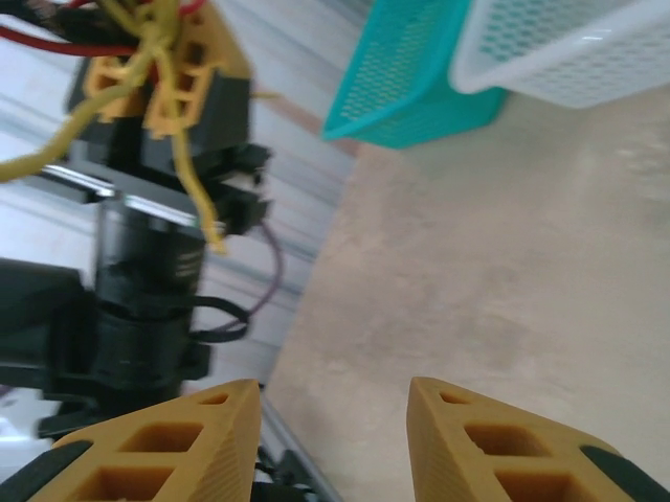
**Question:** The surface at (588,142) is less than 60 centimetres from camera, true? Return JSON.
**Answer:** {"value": true}

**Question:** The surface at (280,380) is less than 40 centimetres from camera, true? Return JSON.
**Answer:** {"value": false}

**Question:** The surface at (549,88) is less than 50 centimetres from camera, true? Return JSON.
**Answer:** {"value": true}

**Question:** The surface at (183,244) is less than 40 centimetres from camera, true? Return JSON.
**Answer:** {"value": true}

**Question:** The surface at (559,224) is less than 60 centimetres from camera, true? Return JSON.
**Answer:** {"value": true}

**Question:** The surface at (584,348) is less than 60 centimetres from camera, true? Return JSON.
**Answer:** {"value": true}

